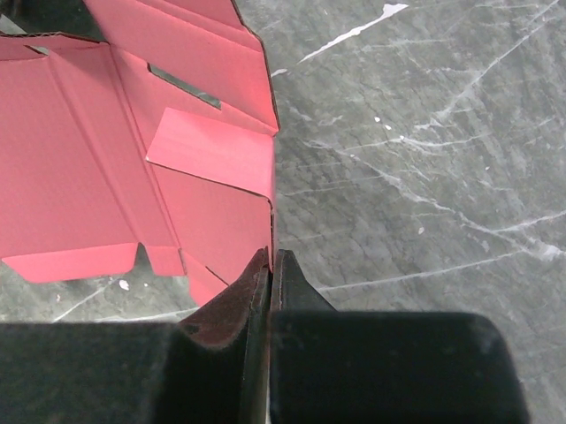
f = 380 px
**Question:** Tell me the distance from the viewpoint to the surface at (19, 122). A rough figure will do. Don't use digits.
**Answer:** Seventeen centimetres.

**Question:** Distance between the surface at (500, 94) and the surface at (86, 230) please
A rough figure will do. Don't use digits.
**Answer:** Thirty-two centimetres.

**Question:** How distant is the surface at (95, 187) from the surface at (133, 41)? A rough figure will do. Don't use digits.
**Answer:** Ten centimetres.

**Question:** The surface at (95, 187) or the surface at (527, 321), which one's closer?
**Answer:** The surface at (95, 187).

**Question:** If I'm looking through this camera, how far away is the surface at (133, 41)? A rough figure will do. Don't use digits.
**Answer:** Fourteen centimetres.

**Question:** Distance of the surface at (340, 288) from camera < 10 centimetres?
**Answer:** No.

